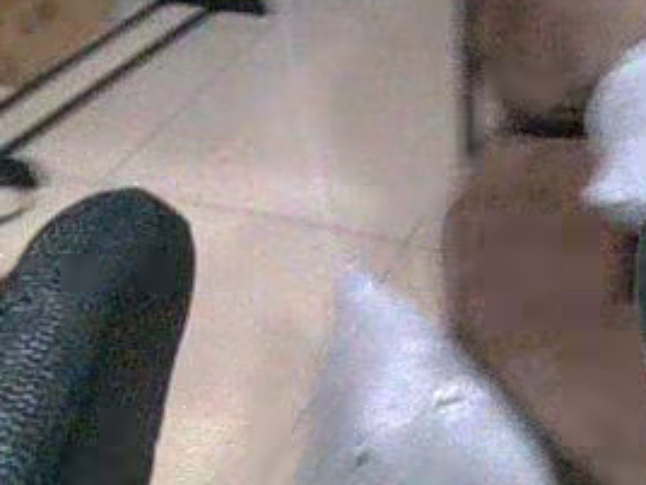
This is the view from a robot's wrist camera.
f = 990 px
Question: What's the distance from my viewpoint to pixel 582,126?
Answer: It's 86.9 centimetres away.

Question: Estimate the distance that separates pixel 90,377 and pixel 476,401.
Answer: Just about 63.6 centimetres.

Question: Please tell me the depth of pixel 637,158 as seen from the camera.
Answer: The depth is 62.2 centimetres.

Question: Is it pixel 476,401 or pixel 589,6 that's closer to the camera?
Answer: It's pixel 476,401.

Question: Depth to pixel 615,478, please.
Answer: 63.5 centimetres from the camera.

